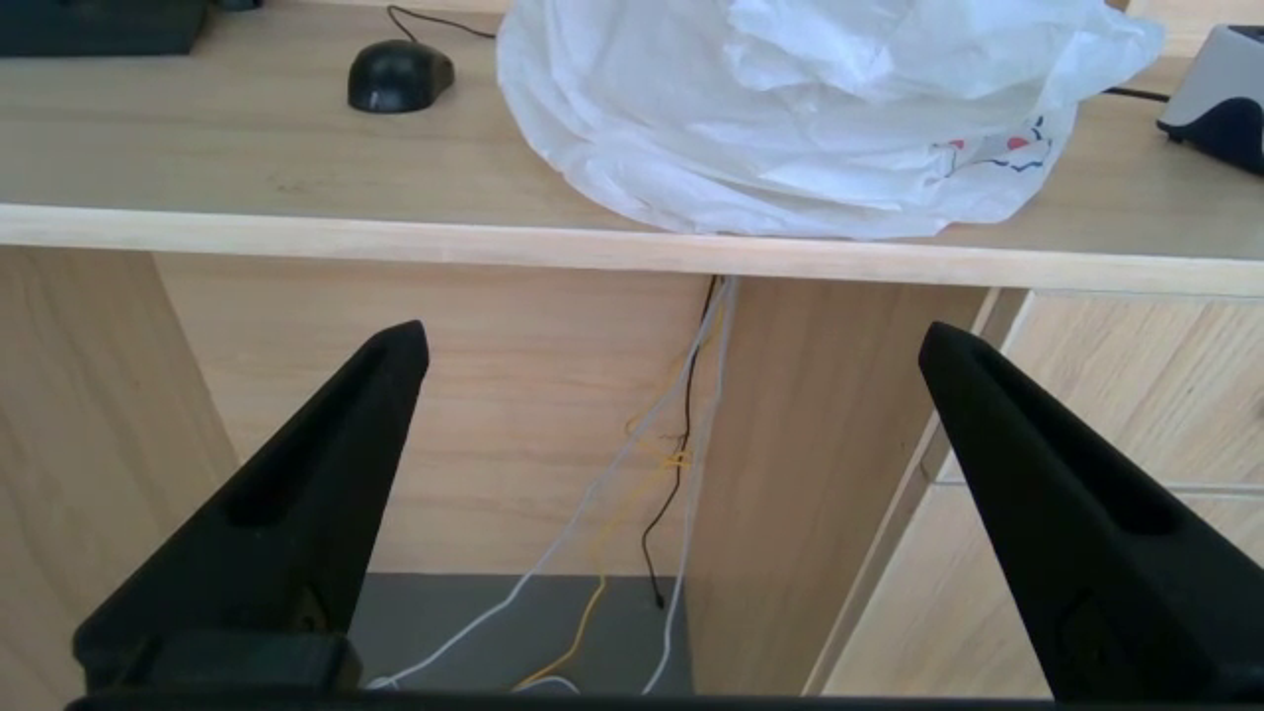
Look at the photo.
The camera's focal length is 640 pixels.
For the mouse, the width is 7 cm.
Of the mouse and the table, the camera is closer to the table.
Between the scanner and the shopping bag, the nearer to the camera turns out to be the shopping bag.
